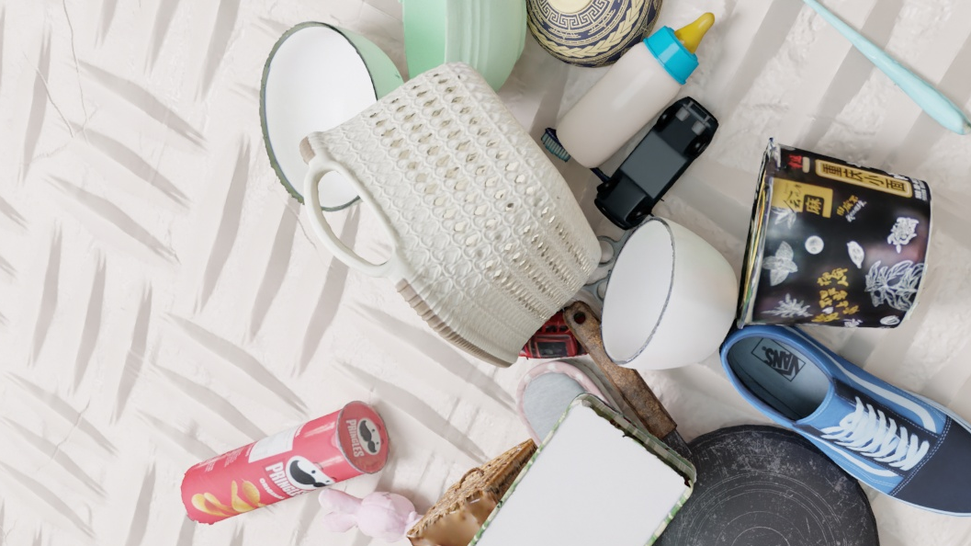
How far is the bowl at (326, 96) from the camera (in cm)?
72.5
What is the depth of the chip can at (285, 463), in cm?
86.2
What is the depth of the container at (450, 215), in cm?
62.5
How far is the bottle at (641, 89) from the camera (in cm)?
64.8
